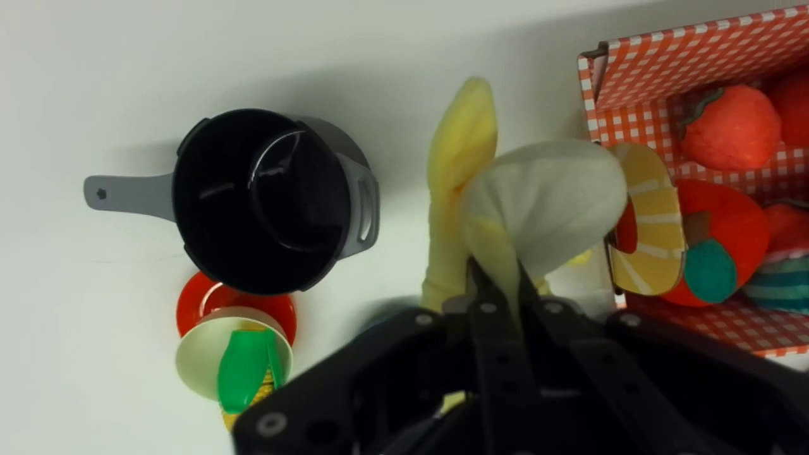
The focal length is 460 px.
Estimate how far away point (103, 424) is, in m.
0.409
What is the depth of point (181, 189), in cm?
28.9
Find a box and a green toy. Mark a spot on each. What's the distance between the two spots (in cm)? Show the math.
Box: at (695, 60), depth ≈ 26.7 cm
Green toy: at (243, 373), depth ≈ 32.8 cm
Difference across the image ≈ 34.5 cm
Depth difference = 32.8 − 26.7 = 6.1 cm
Straight-line distance = √(difference across the image² + depth difference²) = √(34.5² + 6.1²) = 35.0 cm
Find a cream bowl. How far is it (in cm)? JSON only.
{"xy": [196, 363], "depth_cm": 33.8}
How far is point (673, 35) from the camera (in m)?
0.236
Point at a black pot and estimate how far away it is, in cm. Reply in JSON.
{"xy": [261, 202], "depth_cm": 35.8}
